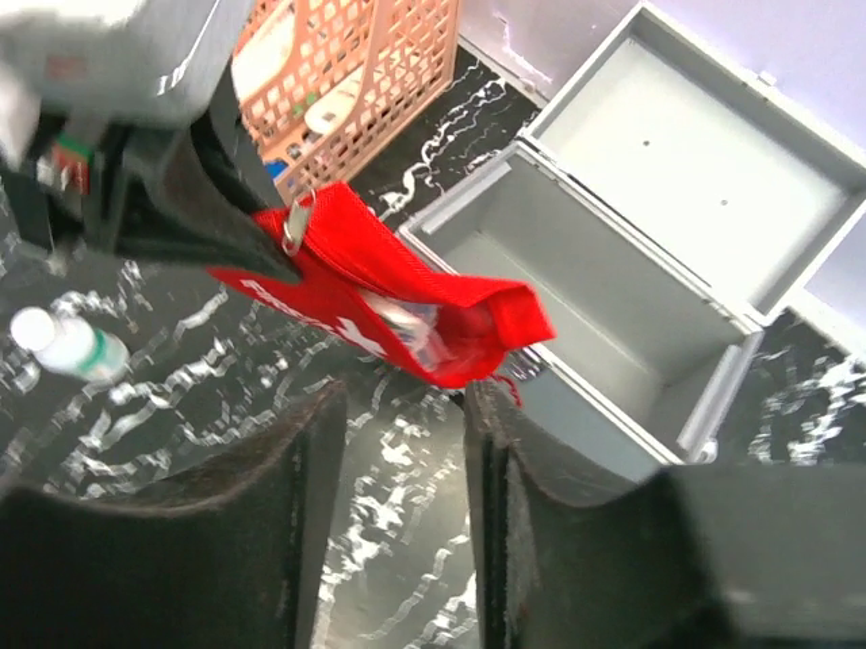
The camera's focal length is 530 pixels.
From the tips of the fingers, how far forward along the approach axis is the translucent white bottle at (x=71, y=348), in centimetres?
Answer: around 17.9 cm
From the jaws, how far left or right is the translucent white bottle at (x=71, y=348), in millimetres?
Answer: left 279 mm
